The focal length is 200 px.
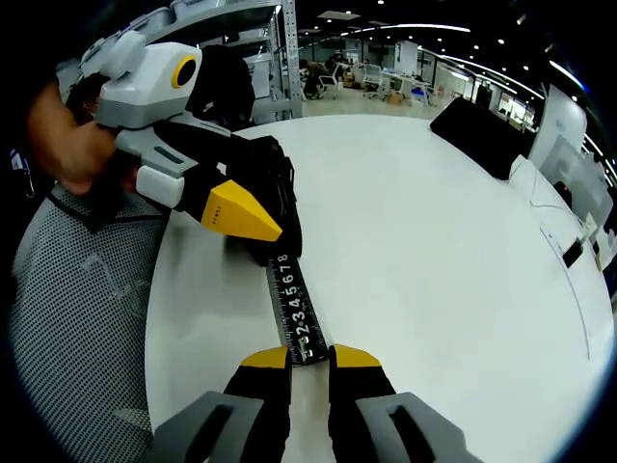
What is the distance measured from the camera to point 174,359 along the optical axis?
0.11 meters

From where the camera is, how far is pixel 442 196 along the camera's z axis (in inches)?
8.21

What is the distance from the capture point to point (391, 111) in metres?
2.54

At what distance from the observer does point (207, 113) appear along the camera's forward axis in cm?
80.0

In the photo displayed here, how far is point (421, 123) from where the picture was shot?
38.4 centimetres

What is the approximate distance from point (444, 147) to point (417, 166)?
5.54 inches

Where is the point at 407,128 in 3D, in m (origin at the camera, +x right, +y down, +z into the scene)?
(0.209, -0.248, 0.355)

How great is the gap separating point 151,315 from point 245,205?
0.444ft

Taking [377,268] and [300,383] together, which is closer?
[300,383]

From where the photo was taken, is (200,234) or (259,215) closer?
(259,215)

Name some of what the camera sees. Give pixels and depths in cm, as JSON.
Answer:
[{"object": "case", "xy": [275, 198], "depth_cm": 15.1}, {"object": "blade", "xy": [291, 304], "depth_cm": 12.7}]

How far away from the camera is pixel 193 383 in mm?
103

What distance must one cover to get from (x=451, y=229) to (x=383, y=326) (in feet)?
0.43

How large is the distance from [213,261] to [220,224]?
0.202 ft

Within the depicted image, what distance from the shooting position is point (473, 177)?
23.9cm

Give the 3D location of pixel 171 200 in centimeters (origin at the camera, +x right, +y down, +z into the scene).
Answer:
(-8.1, -2.5, 9.7)

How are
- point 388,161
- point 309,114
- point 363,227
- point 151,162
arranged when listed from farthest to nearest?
point 309,114 → point 388,161 → point 363,227 → point 151,162

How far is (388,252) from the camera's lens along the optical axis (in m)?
0.16
